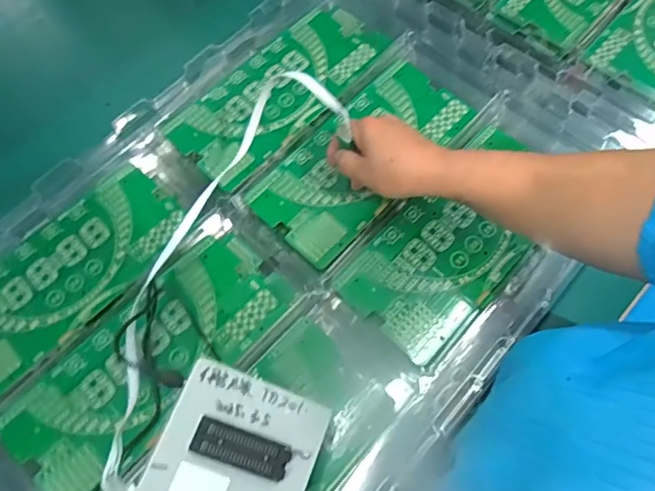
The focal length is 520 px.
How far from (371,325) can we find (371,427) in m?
0.086

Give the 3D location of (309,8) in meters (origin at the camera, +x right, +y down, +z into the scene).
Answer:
(-0.021, -0.287, 0.626)

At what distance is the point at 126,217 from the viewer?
1.792 feet

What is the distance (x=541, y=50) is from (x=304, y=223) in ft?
1.214

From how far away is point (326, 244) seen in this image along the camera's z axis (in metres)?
0.508

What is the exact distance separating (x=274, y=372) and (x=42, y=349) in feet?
0.697

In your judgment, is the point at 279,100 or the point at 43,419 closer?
the point at 43,419

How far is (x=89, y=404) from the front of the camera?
1.540ft

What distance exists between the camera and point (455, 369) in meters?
0.446

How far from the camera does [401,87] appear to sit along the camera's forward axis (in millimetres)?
565

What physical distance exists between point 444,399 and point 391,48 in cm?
37.8

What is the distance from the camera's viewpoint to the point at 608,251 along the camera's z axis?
0.343 meters

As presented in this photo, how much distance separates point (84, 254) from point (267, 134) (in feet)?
0.709

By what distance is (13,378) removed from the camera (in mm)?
483

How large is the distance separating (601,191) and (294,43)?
15.63 inches

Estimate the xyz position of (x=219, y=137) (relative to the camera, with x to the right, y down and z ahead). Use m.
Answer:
(-0.115, -0.116, 0.564)

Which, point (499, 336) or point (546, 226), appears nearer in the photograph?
point (546, 226)

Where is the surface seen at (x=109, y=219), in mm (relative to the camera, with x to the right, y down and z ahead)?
(-218, -27, 543)

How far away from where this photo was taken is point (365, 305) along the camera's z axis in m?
0.477

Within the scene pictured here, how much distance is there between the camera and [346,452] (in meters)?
0.444

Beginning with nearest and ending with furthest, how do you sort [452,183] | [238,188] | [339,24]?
[452,183] < [238,188] < [339,24]

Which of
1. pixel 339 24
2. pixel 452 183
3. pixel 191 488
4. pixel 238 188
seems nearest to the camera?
pixel 191 488

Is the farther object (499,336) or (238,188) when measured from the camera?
(238,188)
